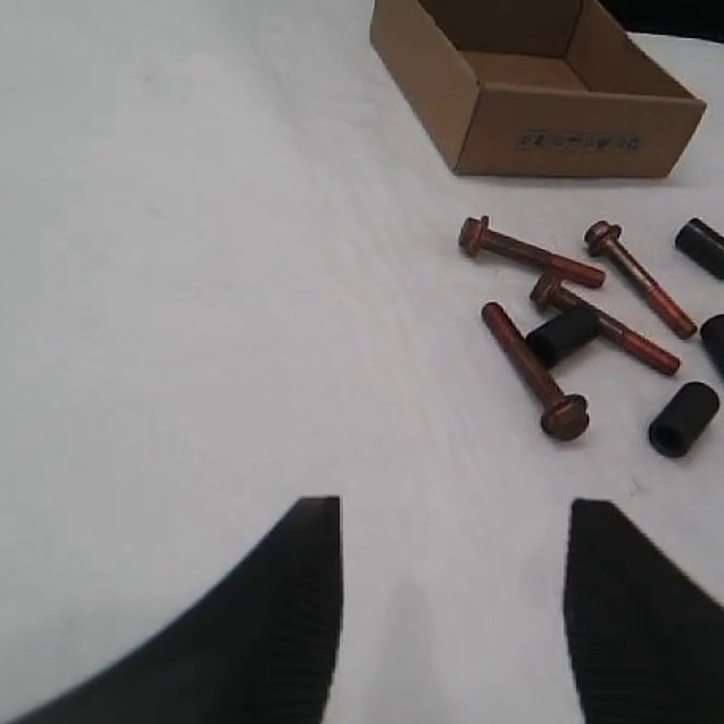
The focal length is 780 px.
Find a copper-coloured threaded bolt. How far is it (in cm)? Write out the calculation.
Pixel: (600, 237)
Endpoints: (591, 226), (695, 331)
Apparent span = √((695 - 591)² + (331 - 226)²) = 148 px
Actual span ≈ 7.6 cm
Distance = focal length · actual span / apparent span = 780 · 7.6 / 148 = 40.1 cm
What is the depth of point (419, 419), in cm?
31.1
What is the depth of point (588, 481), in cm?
31.0
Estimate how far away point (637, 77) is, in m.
0.500
